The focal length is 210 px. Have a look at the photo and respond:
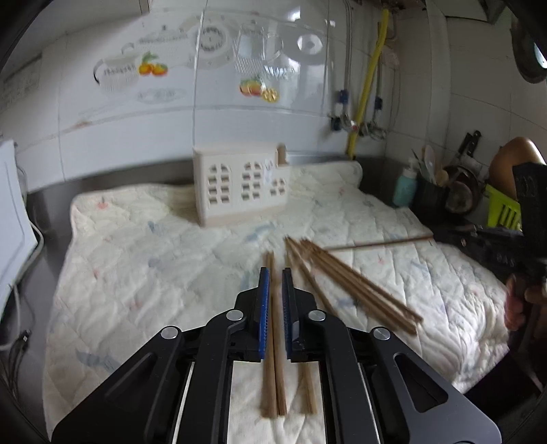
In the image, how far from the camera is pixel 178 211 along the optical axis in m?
0.416

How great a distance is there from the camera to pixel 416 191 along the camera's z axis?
0.538 meters

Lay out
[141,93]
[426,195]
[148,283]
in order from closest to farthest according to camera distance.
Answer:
[148,283] < [141,93] < [426,195]

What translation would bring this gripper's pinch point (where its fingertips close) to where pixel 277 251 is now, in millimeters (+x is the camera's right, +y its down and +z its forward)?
(3, 14, 203)

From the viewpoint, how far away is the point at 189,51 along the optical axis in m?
0.300

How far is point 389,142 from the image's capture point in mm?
661

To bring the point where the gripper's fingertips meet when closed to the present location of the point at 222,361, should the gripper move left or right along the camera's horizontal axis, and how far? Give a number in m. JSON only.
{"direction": "left", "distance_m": 0.017}

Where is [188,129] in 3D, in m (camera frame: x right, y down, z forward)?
(-0.184, -0.193, 0.389)

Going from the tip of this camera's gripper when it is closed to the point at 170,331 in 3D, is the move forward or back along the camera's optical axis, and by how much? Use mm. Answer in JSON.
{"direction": "back", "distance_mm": 66}

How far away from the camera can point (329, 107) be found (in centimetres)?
51.0

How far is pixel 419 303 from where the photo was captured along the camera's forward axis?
0.233 meters

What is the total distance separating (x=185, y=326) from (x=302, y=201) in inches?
16.02

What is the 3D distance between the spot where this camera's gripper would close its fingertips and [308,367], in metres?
0.115

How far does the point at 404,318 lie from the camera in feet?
0.691

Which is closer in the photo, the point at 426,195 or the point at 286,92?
the point at 286,92

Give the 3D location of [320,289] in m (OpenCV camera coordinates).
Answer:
(0.060, 0.091, 0.264)

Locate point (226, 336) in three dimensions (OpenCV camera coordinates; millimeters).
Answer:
(-17, 41, 66)

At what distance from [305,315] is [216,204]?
1.053ft

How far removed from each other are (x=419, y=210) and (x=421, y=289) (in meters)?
0.374

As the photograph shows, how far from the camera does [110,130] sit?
0.990 ft

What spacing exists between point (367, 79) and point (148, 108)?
0.560 meters

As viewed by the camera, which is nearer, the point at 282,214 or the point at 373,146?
the point at 282,214

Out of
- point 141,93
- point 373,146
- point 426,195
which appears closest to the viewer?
point 141,93

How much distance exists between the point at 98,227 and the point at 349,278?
47.9 centimetres

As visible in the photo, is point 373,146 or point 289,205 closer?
point 289,205

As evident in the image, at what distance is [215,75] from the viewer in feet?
1.165

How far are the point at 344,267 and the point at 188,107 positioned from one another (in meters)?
0.424
